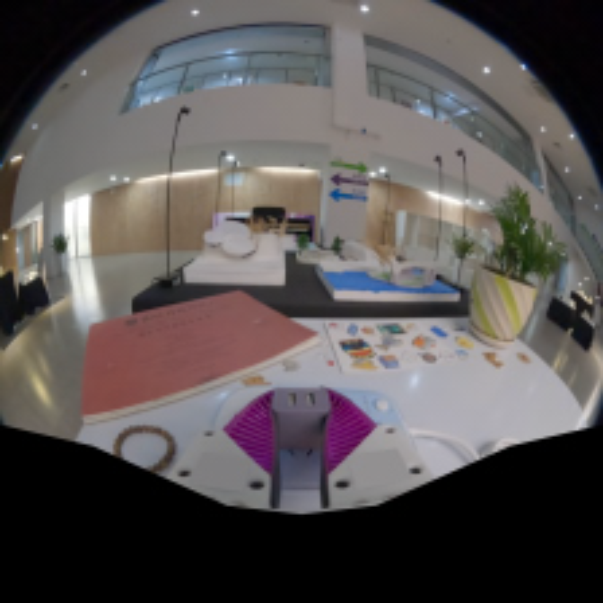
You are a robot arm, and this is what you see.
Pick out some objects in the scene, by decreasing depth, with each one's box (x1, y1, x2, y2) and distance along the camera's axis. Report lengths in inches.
black chair: [250, 207, 285, 223]; 136.2 in
directional arrow sign: [331, 188, 366, 202]; 122.4 in
potted green plant: [296, 234, 310, 256]; 45.4 in
black display platform: [132, 253, 468, 318]; 26.2 in
black microphone stand: [156, 108, 191, 288]; 26.0 in
sticker sheet: [326, 320, 474, 374]; 15.0 in
red book: [81, 291, 320, 423]; 10.7 in
brown beaded bracelet: [113, 425, 175, 474]; 6.1 in

